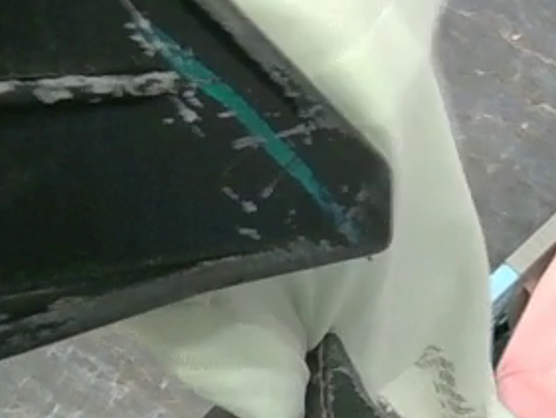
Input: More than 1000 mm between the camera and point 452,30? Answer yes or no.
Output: No
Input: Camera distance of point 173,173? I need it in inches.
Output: 3.7 in
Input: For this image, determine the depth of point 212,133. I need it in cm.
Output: 9.6 cm
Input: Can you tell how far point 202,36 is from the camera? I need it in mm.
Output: 94 mm
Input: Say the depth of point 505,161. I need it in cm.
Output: 58.4 cm
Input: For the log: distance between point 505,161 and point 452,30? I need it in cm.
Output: 11.7 cm
